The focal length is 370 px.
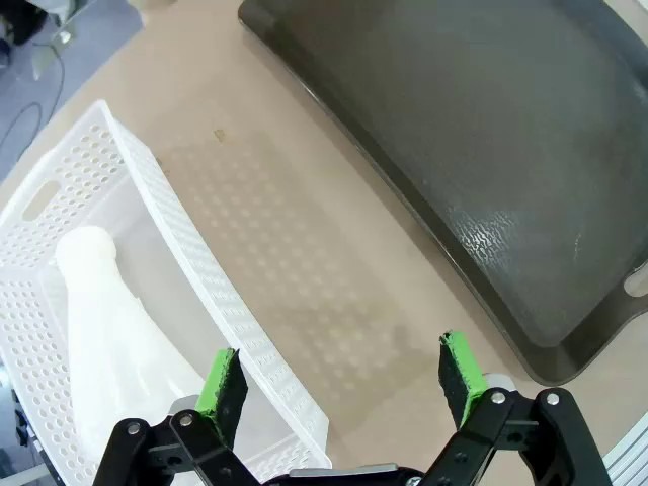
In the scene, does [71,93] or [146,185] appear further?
[71,93]

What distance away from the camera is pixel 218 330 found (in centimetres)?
25.9

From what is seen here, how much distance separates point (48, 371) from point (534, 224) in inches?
16.39

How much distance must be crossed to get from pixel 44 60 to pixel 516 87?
97.85 inches

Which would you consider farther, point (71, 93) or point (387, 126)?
point (71, 93)

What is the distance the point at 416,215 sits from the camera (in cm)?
23.4

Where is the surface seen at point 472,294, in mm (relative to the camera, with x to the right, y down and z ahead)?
(102, 32, 238)

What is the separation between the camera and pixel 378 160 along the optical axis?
0.809ft

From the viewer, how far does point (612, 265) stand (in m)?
0.219

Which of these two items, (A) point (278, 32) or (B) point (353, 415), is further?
(A) point (278, 32)

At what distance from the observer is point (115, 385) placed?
0.626 feet

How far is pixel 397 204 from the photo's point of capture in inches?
9.96

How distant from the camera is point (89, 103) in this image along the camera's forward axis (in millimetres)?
315

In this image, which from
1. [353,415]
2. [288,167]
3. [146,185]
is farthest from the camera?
[288,167]

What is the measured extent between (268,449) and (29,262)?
0.284 metres

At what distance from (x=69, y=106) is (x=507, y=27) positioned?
17.87 inches

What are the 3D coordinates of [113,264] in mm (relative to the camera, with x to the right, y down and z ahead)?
(-157, 13, 244)

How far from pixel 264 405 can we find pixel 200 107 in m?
0.246

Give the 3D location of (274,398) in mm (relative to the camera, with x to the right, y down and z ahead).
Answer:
(-25, 77, 176)

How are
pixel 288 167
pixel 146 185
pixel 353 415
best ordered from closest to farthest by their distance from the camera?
pixel 146 185, pixel 353 415, pixel 288 167

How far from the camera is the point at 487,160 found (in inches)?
9.55

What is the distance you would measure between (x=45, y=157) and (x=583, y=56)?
18.08 inches

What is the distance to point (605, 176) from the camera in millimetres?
226
